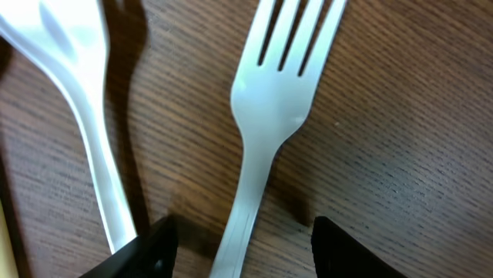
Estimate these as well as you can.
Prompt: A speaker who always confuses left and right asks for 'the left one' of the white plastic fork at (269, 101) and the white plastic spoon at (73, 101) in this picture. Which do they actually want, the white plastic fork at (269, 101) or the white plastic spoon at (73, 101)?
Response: the white plastic fork

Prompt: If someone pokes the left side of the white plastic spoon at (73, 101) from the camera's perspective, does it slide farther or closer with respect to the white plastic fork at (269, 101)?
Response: closer

